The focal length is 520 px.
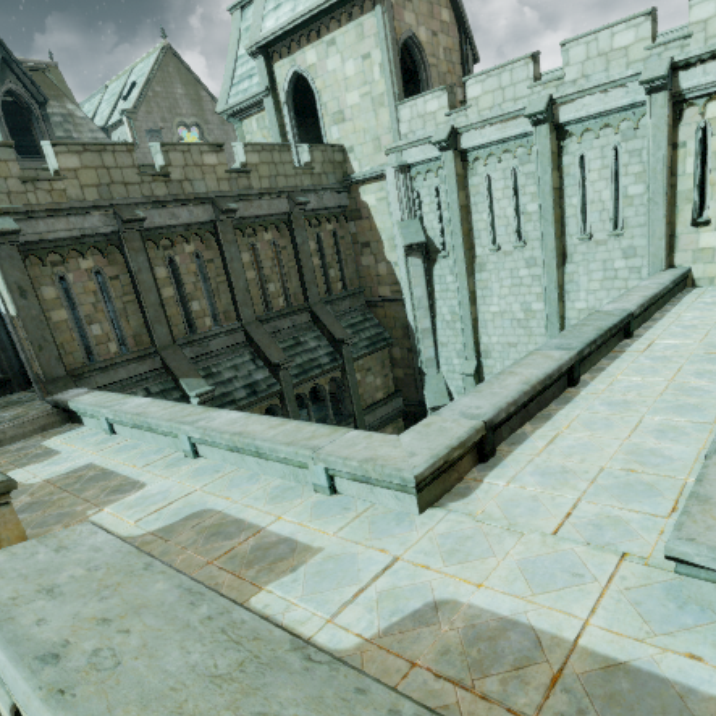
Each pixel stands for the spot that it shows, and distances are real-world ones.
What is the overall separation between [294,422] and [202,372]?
1038cm

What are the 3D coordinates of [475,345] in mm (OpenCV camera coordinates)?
(4621, -415, 20020)

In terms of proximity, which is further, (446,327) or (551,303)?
(446,327)

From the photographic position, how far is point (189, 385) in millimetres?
15929

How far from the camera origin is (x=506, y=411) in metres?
6.81

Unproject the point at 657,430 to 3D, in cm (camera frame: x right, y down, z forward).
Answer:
(395, 97, 652)

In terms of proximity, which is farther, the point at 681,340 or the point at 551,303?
the point at 551,303

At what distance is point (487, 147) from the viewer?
1812 centimetres

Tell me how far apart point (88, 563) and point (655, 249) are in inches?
650

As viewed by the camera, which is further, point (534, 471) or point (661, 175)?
point (661, 175)

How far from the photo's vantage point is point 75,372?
1470 cm

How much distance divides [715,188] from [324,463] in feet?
46.3

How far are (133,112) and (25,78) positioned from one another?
21.4 metres

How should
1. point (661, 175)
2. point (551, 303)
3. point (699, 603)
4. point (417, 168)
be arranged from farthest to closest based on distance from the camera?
point (417, 168)
point (551, 303)
point (661, 175)
point (699, 603)

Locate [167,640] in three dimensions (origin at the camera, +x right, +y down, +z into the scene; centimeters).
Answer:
(-64, 96, 169)

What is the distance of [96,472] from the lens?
8.89 metres

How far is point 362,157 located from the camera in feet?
70.6

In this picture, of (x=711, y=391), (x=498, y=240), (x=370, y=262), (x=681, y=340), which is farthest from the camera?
(x=370, y=262)

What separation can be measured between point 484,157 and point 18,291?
47.6ft

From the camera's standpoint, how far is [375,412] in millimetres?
22231

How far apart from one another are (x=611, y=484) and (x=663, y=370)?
4109 millimetres

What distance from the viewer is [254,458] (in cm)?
754

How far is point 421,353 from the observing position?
2146 cm
